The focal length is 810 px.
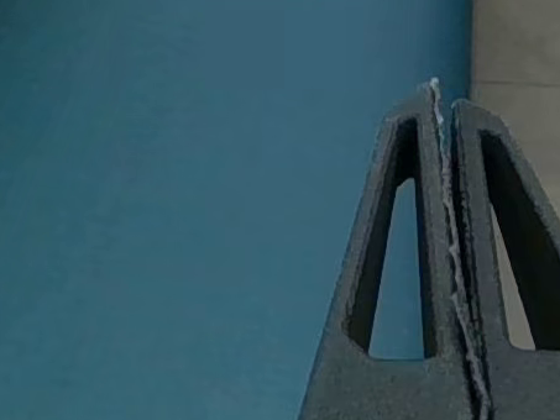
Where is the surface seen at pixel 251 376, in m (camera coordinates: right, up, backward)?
(-0.018, -0.123, -0.617)

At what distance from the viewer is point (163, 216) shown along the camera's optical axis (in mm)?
716

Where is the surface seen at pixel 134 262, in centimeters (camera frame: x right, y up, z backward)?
(-11.7, -4.2, -69.2)

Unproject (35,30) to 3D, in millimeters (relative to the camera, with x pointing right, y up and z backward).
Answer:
(-261, 196, -895)

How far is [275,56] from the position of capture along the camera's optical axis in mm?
826

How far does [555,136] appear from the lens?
1.41 metres

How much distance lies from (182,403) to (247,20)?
1.412ft

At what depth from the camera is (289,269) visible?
0.67m

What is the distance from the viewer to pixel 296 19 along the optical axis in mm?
860

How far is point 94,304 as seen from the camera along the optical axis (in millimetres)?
672

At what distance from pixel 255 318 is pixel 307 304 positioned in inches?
1.65

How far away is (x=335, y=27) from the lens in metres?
0.84

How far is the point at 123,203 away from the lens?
73.2 cm

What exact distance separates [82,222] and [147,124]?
0.12m

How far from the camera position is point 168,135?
775 mm

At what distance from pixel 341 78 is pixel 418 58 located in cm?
8.3

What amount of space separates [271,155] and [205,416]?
0.25 m

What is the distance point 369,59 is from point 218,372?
14.10 inches
